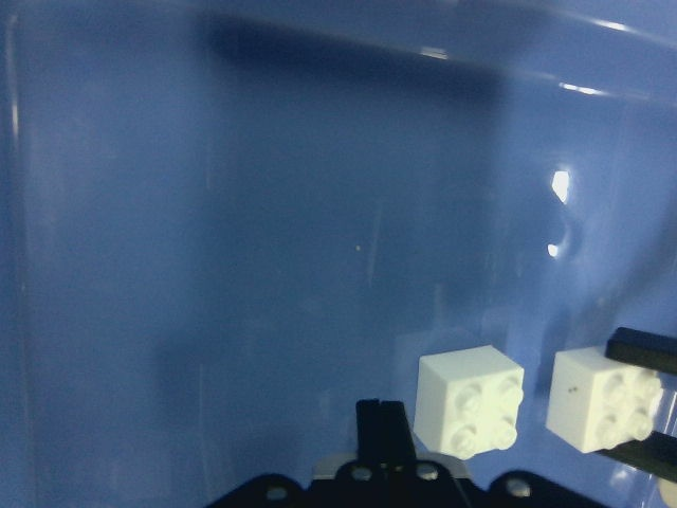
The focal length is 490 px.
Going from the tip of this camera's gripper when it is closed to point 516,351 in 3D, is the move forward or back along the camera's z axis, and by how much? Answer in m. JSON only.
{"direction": "forward", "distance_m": 0.040}

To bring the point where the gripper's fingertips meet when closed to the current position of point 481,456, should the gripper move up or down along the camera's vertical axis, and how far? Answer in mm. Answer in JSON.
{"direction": "down", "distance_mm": 28}

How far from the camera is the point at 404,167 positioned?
15.9 centimetres

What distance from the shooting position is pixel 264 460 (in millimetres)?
170

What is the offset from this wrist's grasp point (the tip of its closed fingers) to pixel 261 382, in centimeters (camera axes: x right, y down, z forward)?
(-3.9, -1.6, 0.1)

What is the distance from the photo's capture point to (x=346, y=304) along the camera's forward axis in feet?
0.542

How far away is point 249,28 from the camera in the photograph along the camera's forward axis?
0.429ft

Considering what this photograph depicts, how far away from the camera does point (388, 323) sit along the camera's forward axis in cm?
17.3

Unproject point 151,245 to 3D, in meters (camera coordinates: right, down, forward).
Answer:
(-0.053, -0.003, 0.137)

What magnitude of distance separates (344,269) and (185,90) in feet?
0.234

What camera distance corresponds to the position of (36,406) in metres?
0.136

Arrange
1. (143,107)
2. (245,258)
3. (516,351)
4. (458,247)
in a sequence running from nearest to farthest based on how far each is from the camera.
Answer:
1. (143,107)
2. (245,258)
3. (458,247)
4. (516,351)

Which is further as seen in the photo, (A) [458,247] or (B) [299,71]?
(A) [458,247]

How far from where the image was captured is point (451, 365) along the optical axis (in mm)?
178

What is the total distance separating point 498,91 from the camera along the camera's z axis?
0.164m

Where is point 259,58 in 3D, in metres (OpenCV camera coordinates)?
(-0.022, -0.054, 0.134)

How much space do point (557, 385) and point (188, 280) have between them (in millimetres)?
158

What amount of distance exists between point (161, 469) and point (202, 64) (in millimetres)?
123

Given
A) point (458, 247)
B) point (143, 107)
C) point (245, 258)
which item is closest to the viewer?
point (143, 107)

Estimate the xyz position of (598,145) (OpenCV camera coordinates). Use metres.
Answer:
(0.098, -0.042, 0.187)

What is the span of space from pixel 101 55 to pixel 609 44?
16.8cm

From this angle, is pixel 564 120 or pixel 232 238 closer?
pixel 232 238

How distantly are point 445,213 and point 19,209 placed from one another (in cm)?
12.6

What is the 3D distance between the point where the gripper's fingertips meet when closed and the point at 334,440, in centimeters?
2.6

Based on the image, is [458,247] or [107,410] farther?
[458,247]

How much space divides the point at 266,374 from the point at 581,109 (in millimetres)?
147

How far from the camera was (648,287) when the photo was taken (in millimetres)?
221
